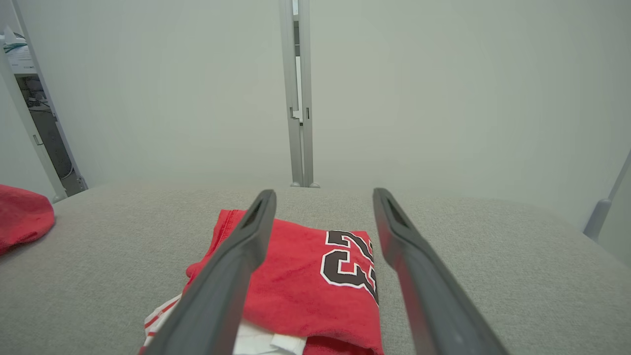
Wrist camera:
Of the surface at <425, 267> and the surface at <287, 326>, the surface at <425, 267> is higher.
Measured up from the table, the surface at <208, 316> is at 181 millimeters.
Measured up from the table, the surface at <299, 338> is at 21 millimeters.
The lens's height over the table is 234 millimeters.
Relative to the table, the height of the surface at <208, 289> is 182 millimeters.
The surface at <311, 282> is 43 millimeters above the table.
